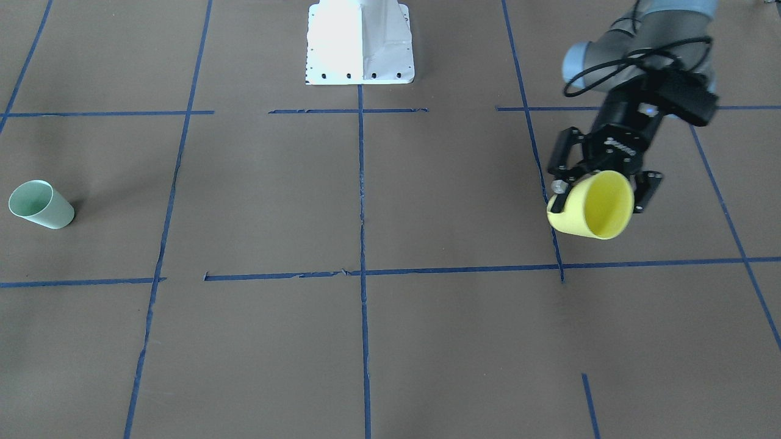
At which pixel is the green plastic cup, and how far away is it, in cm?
(41, 203), 82.2 cm
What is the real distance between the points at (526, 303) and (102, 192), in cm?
89.8
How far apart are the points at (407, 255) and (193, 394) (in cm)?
45.8
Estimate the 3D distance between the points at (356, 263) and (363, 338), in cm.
14.8
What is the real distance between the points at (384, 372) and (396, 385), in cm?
3.2
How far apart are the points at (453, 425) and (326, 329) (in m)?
0.28
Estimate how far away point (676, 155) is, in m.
0.98
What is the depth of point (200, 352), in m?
0.76
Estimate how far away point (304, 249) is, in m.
0.85
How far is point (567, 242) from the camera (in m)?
0.88
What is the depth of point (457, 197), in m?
0.91
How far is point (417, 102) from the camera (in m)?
1.02
